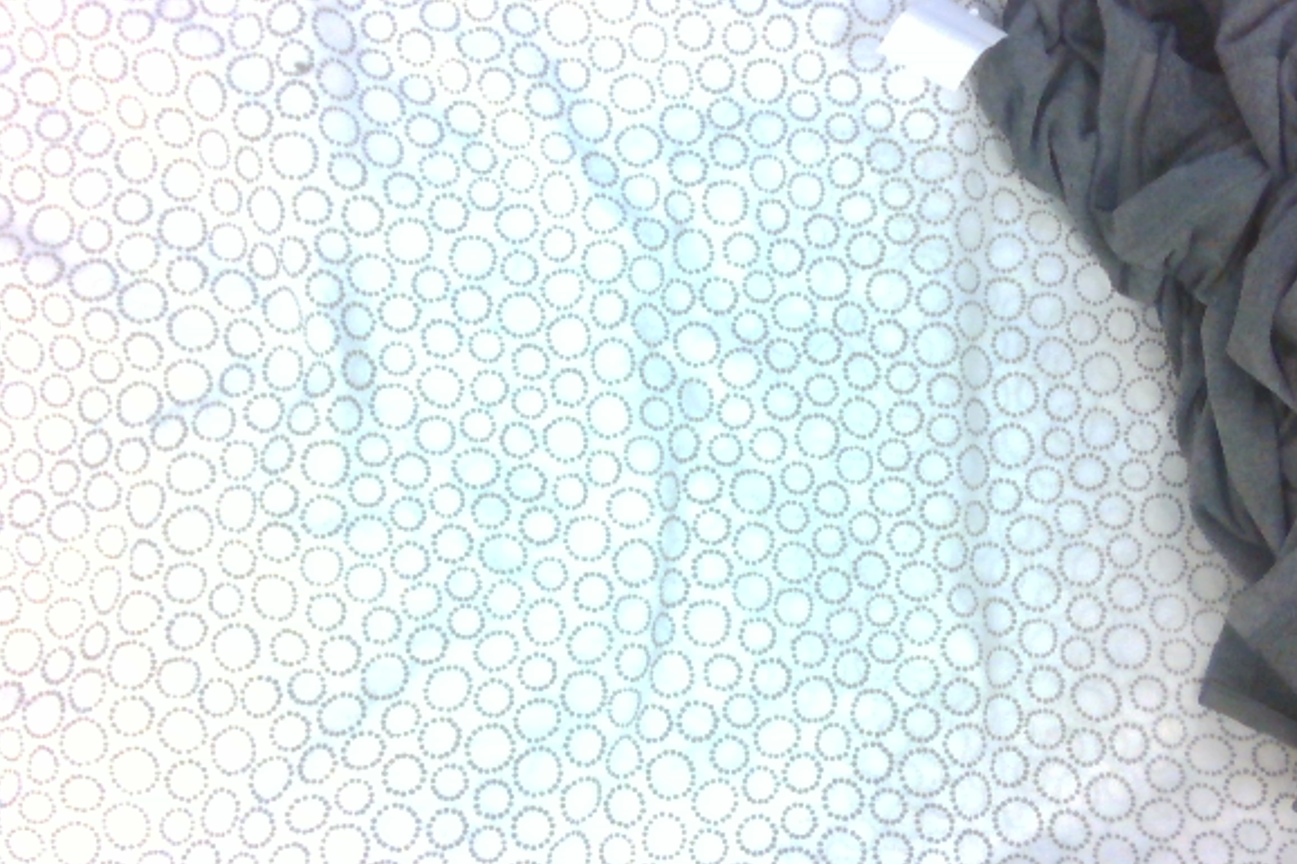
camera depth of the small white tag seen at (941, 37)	493mm.
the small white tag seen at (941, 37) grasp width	35mm.
